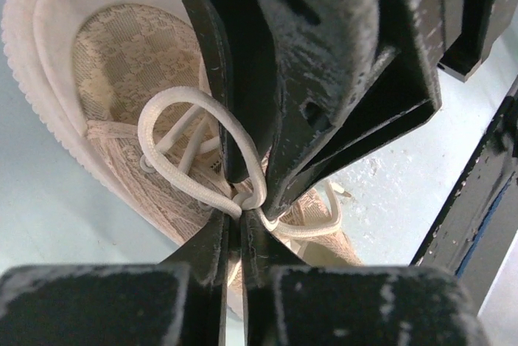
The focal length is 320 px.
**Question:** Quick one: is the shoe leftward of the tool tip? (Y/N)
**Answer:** Y.

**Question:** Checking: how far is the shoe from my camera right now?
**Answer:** ~0.133 metres.

